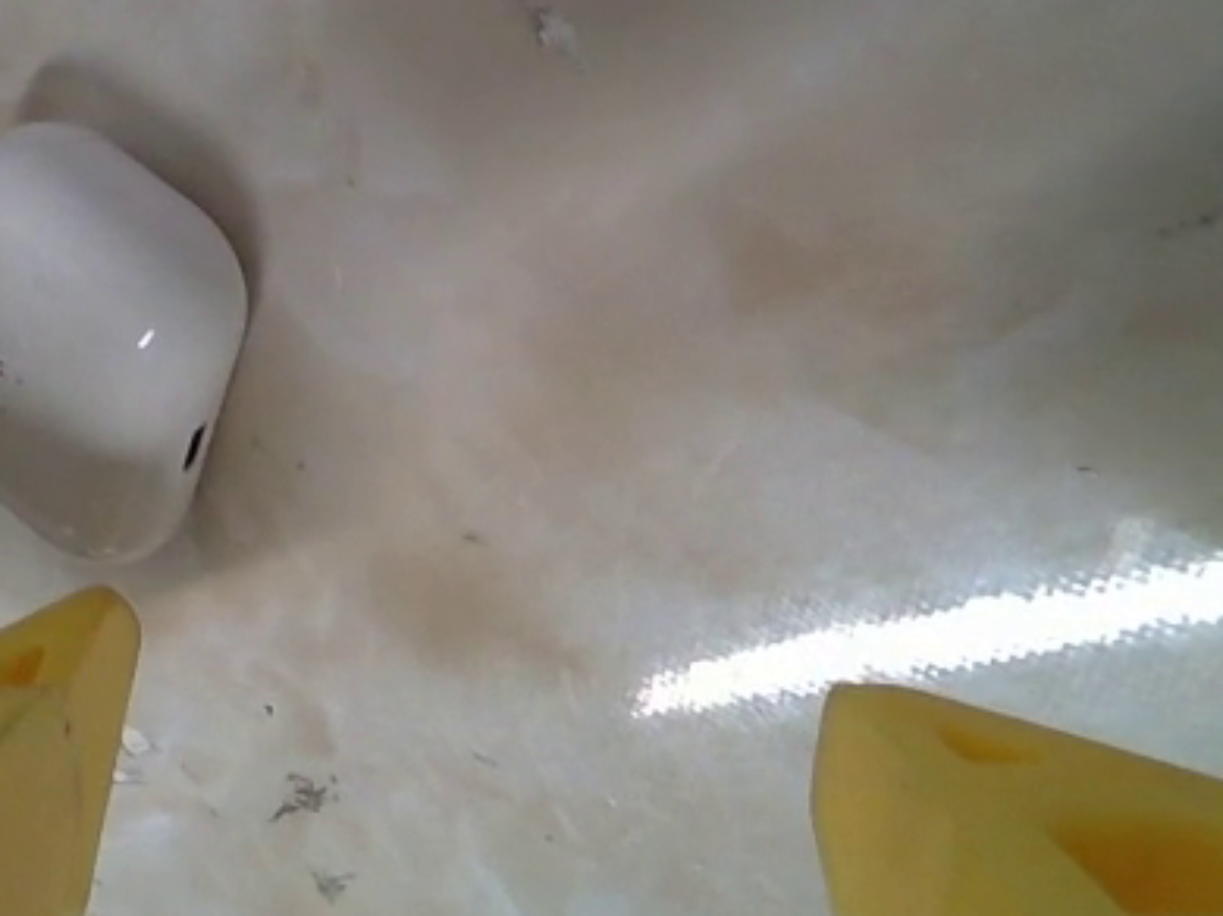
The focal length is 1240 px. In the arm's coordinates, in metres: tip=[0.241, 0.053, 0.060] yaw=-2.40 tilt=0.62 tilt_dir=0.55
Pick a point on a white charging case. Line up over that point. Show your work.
White charging case: pixel (95, 312)
Where the gripper would land: (717, 477)
Gap right in the image ≈ -0.071 m
Gap up in the image ≈ 0.011 m
Image right, in the arm's axes = (cos(yaw), sin(yaw)) = (cos(-2.40), sin(-2.40)) = (-0.737, -0.675)
Image up, in the arm's axes = (-sin(yaw), cos(yaw)) = (0.675, -0.737)
Move = gap right × image right + gap up × image up = -0.071 × (-0.737, -0.675) + 0.011 × (0.675, -0.737) = (0.060, 0.040) m
New position = tip + move = (0.241, 0.053) + (0.060, 0.040) = (0.301, 0.093) m
Length of the move = √(0.060² + 0.040²) = 0.072 m
Lined up to begin with (within 0.02 m)? 0.072 ≥ 0.02, so no
